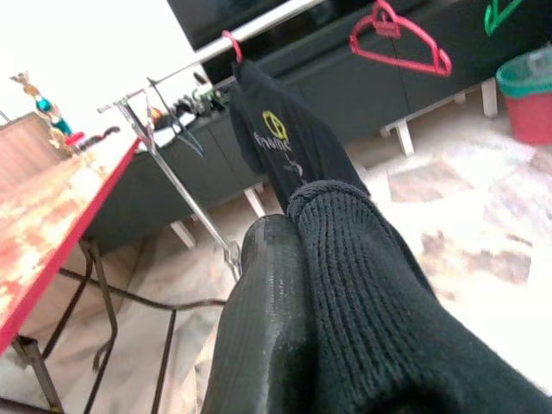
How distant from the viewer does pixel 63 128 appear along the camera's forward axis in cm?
166.2

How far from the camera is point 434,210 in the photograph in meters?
1.236

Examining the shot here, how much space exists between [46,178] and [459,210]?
128.9 centimetres

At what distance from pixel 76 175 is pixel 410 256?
95.0 centimetres

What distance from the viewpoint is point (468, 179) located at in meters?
1.282

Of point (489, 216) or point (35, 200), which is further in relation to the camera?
point (489, 216)

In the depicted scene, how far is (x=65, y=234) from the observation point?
566mm

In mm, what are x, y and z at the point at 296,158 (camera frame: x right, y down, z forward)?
(33, -94, 693)

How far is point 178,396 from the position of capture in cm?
109.8

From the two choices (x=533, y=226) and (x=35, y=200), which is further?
(x=533, y=226)

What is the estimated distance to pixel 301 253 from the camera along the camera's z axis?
74 mm

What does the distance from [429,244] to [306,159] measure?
67.2 cm

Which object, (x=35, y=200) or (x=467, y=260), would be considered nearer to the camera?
(x=35, y=200)

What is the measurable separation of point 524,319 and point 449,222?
389 millimetres

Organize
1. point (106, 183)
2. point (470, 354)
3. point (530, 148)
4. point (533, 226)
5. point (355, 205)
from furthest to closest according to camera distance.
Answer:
point (530, 148)
point (533, 226)
point (106, 183)
point (355, 205)
point (470, 354)

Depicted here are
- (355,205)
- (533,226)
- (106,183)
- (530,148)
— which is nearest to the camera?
(355,205)

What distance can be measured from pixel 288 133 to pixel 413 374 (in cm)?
62.5

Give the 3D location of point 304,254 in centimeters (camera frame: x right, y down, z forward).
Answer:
(0.5, 1.0, 7.4)

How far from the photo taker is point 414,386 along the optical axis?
0.202 ft

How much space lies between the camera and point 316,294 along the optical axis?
0.065 m

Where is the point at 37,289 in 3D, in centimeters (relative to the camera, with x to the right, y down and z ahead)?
(-33.1, 11.4, 47.8)

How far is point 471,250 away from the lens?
1.050m

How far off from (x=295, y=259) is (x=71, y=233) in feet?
2.014
